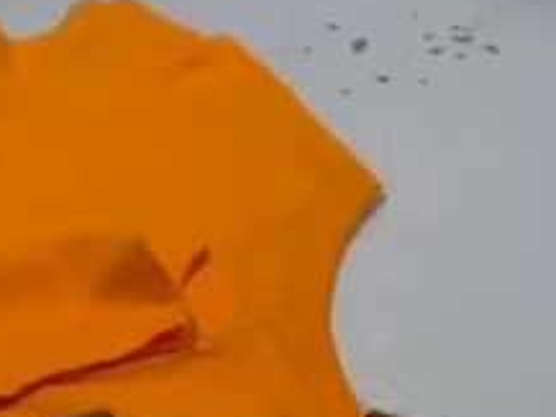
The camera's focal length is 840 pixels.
**Determine whether pixel (370, 300) or pixel (142, 106) is closer to the camera. Tell me briefly.**
Between pixel (370, 300) and pixel (142, 106), the one closer to the camera is pixel (370, 300).

**How far is pixel (318, 170) from pixel (370, 300)? No need to be exact. Tell me briefly.**
Pixel (370, 300) lies at a distance from pixel (318, 170) of about 8 cm.

**What depth does the camera see pixel (349, 108) at? No need to be exact. Tell me briefly.**
The camera sees pixel (349, 108) at a depth of 42 cm.

**how far past pixel (34, 346) is pixel (495, 113), depth-wise
No need to be exact. Tell me briefly.**
Measured from the camera, pixel (495, 113) sits behind pixel (34, 346) by 11 cm.

**Estimate the camera's range to pixel (318, 170). No need to be exact. Tell me briefly.**
Measured from the camera, pixel (318, 170) is 37 cm away.

**Pixel (365, 159) is how far from the camera? No need to be exact. Tell me briefly.**
Pixel (365, 159) has a depth from the camera of 38 cm.

